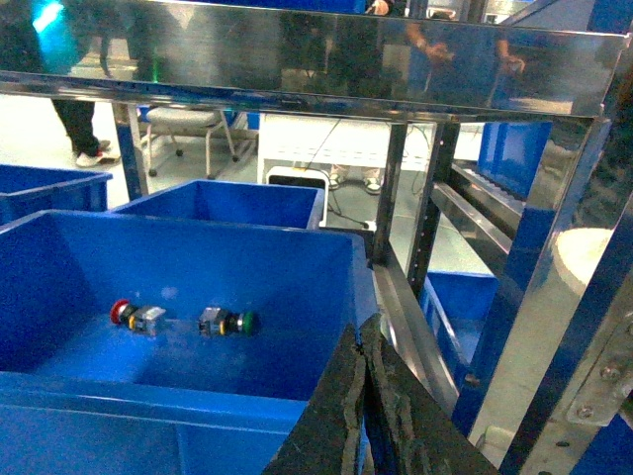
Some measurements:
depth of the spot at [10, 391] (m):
0.253
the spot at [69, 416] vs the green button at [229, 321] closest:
spot at [69, 416]
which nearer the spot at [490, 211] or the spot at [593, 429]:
spot at [593, 429]
